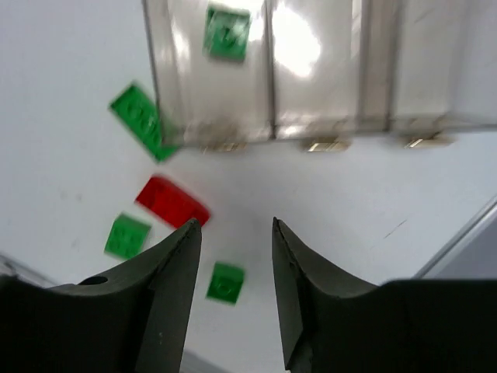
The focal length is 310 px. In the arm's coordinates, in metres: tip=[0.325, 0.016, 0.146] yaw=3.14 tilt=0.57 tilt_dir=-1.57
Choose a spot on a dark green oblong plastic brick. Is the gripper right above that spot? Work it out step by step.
Dark green oblong plastic brick: at (133, 108)
Spot straight below the gripper: (243, 162)
Error right in the picture ~ -0.093 m
Error up in the picture ~ 0.049 m
Picture right, in the arm's axes = (cos(yaw), sin(yaw)) = (cos(3.14), sin(3.14)) = (-1.000, 0.002)
Picture up, in the arm's axes = (-sin(yaw), cos(yaw)) = (-0.002, -1.000)
Move = error right * picture right + error up * picture up = -0.093 * (-1.000, 0.002) + 0.049 * (-0.002, -1.000) = (0.093, -0.049) m
New position = tip + move = (0.325, 0.016) + (0.093, -0.049) = (0.418, -0.033) m
Distance to move = sqrt(0.093**2 + (-0.049)**2) = 0.105 m
Lined up (within 0.02 m)? 0.105 >= 0.02, so no
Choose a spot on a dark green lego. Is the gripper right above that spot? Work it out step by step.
Dark green lego: at (227, 281)
Spot straight below the gripper: (243, 162)
Error right in the picture ~ -0.016 m
Error up in the picture ~ -0.116 m
Picture right, in the arm's axes = (cos(yaw), sin(yaw)) = (cos(3.14), sin(3.14)) = (-1.000, 0.002)
Picture up, in the arm's axes = (-sin(yaw), cos(yaw)) = (-0.002, -1.000)
Move = error right * picture right + error up * picture up = -0.016 * (-1.000, 0.002) + (-0.116) * (-0.002, -1.000) = (0.016, 0.116) m
New position = tip + move = (0.325, 0.016) + (0.016, 0.116) = (0.341, 0.132) m
Distance to move = sqrt(0.016**2 + 0.116**2) = 0.117 m
Lined up (within 0.02 m)? 0.117 >= 0.02, so no
